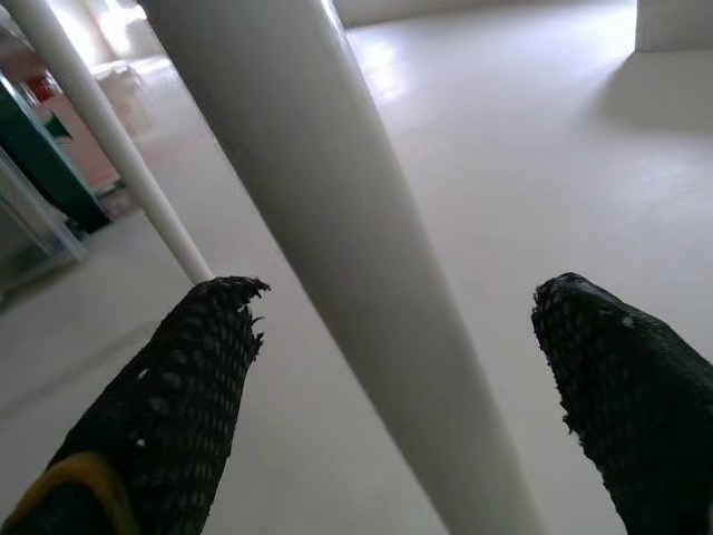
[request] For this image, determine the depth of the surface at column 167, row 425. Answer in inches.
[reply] Depth: 2.4 inches.
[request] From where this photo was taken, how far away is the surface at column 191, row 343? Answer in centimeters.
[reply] About 7.2 centimeters from the camera.
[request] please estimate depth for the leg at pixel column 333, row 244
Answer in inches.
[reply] It's 3.2 inches away.
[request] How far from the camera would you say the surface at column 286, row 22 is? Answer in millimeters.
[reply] 66 millimeters, roughly.
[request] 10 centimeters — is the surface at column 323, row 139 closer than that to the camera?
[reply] yes
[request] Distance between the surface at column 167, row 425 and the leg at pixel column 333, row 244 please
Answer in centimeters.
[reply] It comes to 3.9 centimeters.
